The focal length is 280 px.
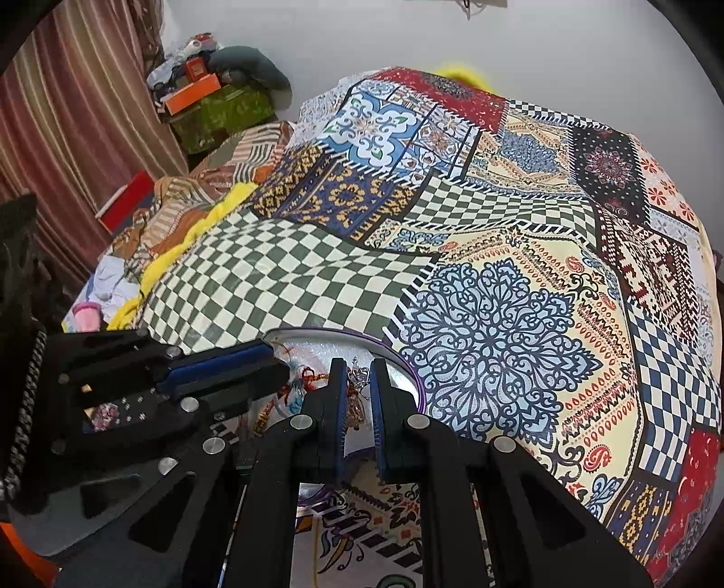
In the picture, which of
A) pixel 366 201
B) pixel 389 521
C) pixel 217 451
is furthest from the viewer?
pixel 366 201

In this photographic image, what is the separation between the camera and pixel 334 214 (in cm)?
28.7

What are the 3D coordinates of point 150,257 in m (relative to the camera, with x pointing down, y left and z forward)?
(-0.104, 0.500, 0.557)

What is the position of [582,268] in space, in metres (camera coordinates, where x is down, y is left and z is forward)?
(-0.023, -0.171, 0.155)

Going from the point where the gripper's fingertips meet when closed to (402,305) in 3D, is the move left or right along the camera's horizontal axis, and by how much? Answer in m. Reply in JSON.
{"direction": "right", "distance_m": 0.031}

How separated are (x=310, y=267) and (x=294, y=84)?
58.79 inches

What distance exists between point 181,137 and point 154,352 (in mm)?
1712

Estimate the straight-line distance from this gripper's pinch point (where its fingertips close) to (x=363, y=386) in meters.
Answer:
0.01

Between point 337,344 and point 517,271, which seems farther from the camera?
point 517,271

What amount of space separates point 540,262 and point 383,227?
0.507 ft

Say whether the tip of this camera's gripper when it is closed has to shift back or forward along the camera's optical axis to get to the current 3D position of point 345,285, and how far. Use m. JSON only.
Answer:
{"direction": "forward", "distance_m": 0.075}

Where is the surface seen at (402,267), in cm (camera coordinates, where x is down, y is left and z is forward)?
(-2.5, -3.9, 21.4)

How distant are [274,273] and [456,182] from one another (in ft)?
0.81

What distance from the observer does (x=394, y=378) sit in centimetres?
13.6

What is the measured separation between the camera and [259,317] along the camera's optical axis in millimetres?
205

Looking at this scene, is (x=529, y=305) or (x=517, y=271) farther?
(x=517, y=271)

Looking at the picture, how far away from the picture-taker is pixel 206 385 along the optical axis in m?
0.10

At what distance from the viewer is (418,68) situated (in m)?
0.86

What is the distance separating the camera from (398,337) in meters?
0.17

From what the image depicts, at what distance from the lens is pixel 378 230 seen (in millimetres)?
270

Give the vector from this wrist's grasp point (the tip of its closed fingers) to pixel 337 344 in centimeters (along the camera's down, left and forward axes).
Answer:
(-1.1, 0.9, 2.3)

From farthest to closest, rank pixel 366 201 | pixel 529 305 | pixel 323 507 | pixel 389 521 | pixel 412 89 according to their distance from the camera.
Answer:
pixel 412 89, pixel 366 201, pixel 529 305, pixel 323 507, pixel 389 521

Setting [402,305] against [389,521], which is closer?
[389,521]

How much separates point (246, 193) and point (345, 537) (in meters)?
0.47

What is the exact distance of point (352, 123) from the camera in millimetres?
335

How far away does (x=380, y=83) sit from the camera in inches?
14.33
